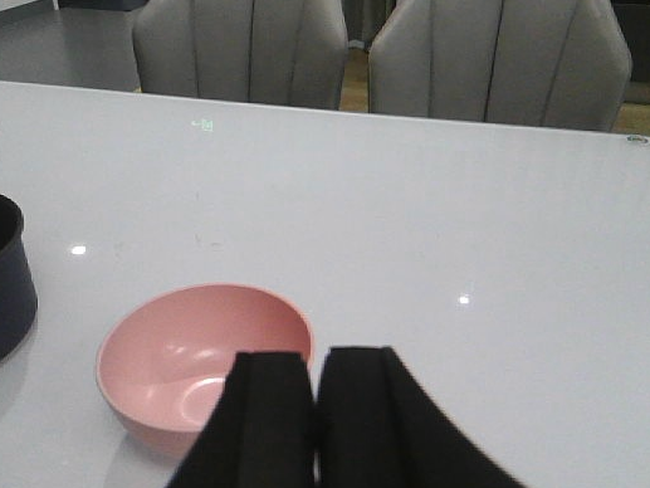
**Find the distance between the point at (363,274) and the camera.**
Around 56 cm

**Find the depth of the point at (234,243).**
Around 60 cm

**In terms of distance to the camera, which is greater: the point at (120,465) or the point at (445,442)?**
The point at (120,465)

